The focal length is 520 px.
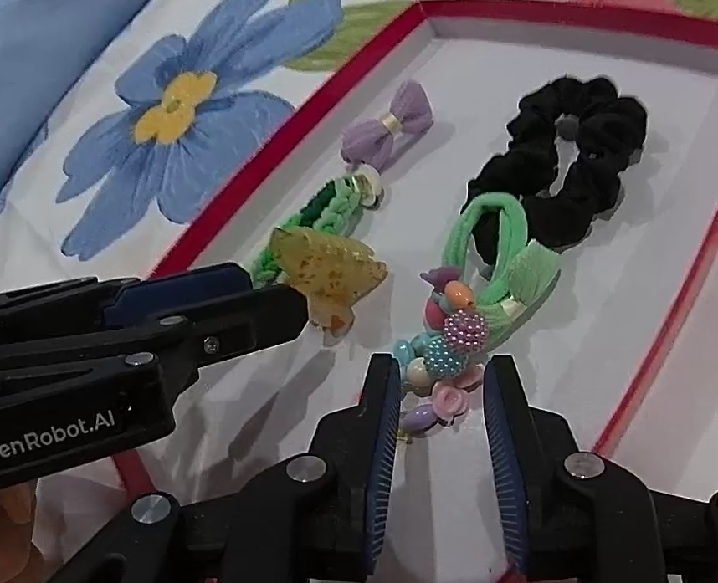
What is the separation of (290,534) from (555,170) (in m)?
0.156

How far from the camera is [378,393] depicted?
0.108 meters

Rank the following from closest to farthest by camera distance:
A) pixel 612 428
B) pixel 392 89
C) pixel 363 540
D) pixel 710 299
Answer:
1. pixel 363 540
2. pixel 612 428
3. pixel 710 299
4. pixel 392 89

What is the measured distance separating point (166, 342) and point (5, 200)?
1.615 ft

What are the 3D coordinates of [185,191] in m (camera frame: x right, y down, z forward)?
(-0.109, -0.059, 0.303)

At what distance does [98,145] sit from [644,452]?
1.505 ft

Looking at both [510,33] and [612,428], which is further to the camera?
[510,33]

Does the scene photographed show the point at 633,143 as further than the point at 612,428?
Yes

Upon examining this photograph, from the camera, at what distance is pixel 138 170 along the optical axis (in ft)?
1.165

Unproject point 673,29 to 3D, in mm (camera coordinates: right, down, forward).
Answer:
(135, -113, 172)

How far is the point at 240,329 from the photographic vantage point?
15.2 centimetres

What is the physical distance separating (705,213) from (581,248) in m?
0.047

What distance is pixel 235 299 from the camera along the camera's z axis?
15.1 centimetres

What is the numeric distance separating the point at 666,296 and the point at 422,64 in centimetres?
19.5

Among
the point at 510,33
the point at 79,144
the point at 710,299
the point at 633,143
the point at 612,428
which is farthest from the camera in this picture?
the point at 79,144

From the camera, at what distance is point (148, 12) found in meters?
0.493

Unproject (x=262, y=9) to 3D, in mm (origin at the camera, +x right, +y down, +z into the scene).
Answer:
(-87, -228, 375)

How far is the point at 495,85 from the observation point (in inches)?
9.25

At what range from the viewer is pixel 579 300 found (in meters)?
0.160

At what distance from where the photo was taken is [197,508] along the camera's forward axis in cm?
7.8

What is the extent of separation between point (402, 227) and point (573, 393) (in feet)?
0.344

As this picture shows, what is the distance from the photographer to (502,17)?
24.2cm

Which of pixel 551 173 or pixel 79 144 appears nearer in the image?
pixel 551 173
